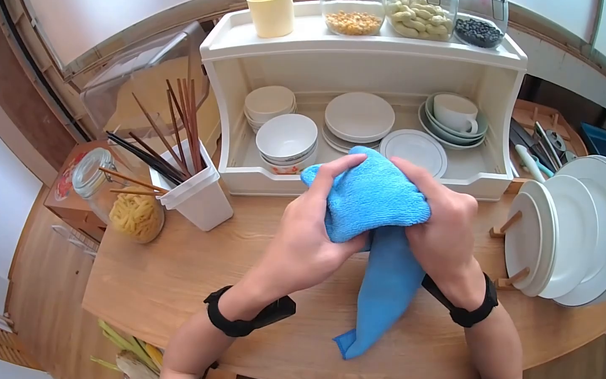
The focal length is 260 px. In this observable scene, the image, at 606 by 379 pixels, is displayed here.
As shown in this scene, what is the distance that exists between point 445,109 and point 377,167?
0.37 meters

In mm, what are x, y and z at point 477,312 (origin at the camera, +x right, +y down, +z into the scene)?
(189, 129, 208)

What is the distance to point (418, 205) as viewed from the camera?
0.663ft

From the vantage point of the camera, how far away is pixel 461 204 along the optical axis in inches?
7.49

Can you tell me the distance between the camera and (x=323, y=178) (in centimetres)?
23.2

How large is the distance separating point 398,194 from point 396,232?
0.07 m

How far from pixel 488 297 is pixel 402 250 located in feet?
0.38

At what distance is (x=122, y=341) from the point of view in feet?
1.61

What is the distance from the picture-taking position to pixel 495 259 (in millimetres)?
372

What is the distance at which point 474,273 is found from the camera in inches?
8.24

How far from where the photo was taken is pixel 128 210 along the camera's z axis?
1.369ft

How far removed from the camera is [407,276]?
0.28 m

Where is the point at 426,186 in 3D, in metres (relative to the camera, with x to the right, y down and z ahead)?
(0.108, -0.003, 0.207)

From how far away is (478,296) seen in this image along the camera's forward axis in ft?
0.67

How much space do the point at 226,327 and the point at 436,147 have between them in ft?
1.57

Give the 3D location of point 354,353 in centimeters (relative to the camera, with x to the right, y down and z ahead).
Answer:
(7.3, 22.8, 30.3)
